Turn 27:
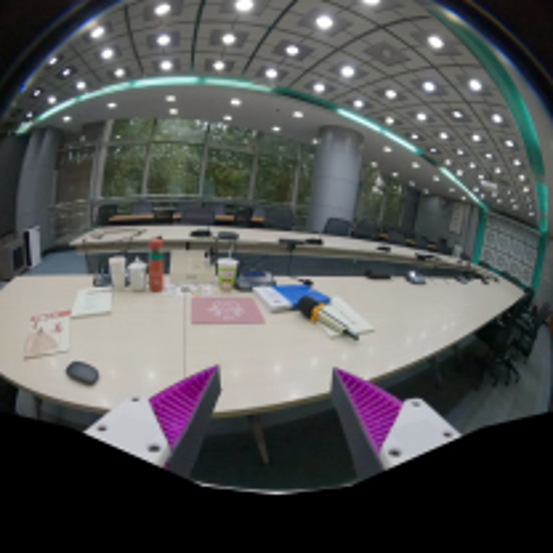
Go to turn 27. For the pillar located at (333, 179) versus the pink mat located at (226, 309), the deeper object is the pillar.
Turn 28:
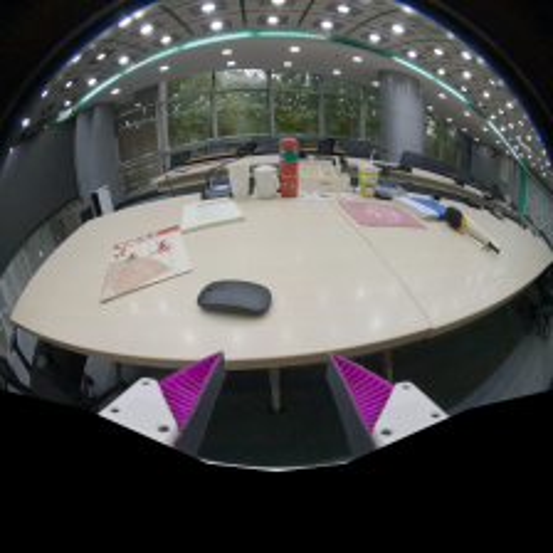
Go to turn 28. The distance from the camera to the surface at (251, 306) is 0.29 m.
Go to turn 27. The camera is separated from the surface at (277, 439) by 1.07 m.
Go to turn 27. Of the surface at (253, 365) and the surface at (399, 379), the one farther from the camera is the surface at (399, 379).
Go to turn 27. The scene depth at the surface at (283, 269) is 3.13 m.
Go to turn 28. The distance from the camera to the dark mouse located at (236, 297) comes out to 0.30 m.
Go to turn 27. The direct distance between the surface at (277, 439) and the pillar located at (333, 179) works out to 4.46 m.
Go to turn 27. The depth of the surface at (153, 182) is 4.54 m.
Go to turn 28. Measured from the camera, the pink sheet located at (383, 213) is 0.64 m away.
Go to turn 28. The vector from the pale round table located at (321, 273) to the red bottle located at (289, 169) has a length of 0.49 m.
